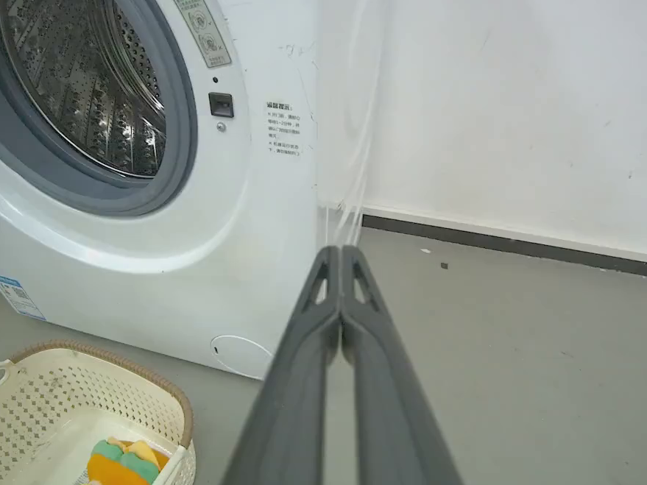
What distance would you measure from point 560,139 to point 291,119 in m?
0.682

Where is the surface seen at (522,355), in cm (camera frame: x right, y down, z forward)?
(38.8, 22.0, 69.6)

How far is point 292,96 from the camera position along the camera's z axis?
0.299 m

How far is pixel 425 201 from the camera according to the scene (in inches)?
35.45

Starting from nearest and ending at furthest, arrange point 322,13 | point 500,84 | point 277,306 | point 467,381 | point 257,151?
point 322,13 → point 257,151 → point 277,306 → point 467,381 → point 500,84

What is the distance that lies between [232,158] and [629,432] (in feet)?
2.486

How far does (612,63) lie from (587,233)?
387mm

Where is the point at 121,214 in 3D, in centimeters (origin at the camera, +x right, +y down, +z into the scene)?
(-26.4, -3.7, 47.4)

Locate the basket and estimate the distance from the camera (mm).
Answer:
[48, 401], 550 mm

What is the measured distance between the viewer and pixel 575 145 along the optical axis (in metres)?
0.732

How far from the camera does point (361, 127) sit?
0.593 meters

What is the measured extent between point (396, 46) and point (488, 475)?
2.523ft

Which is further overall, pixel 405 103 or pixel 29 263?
pixel 405 103

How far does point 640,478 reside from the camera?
1.709ft

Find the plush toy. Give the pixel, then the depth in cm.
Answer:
(118, 471), 44.2 cm

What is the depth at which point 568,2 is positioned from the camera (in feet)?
1.958

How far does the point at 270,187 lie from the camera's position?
0.361m

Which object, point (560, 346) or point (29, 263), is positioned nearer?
point (29, 263)

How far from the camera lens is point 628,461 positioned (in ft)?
1.773
